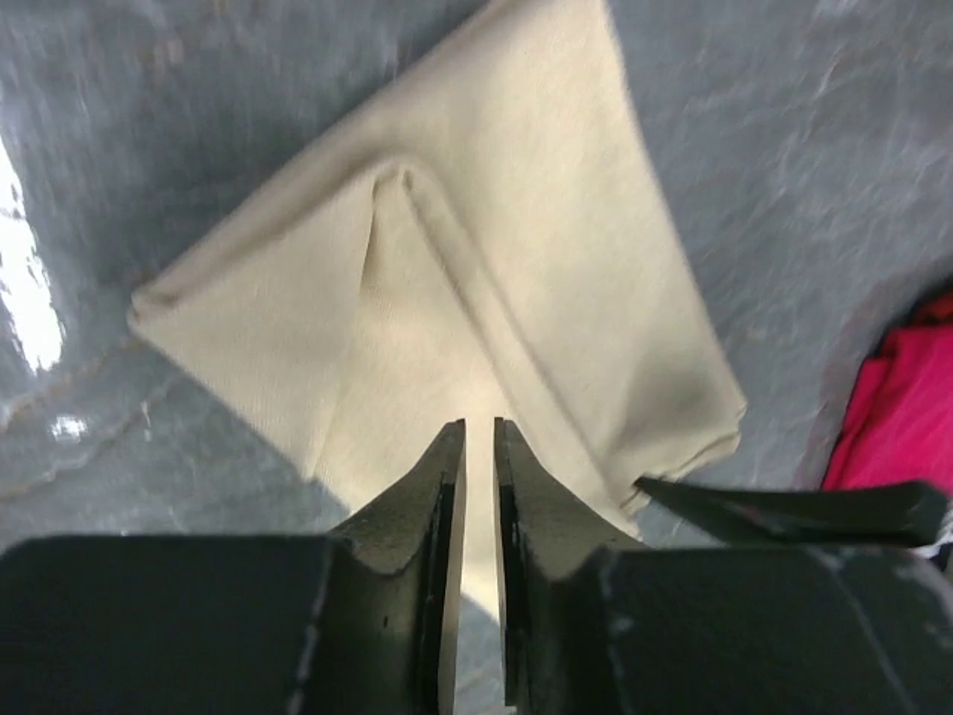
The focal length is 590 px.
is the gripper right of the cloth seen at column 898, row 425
Nope
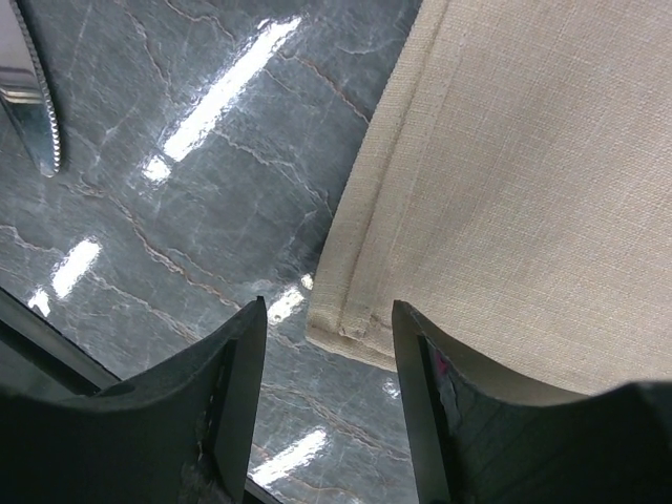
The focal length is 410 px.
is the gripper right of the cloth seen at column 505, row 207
Nope
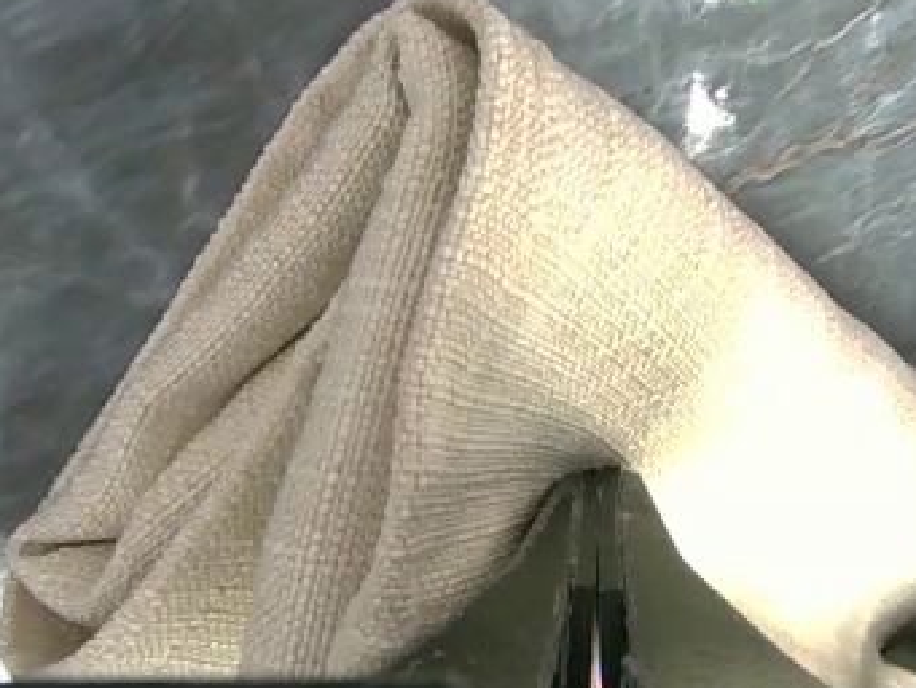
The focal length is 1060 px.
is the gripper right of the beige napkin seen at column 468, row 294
Yep
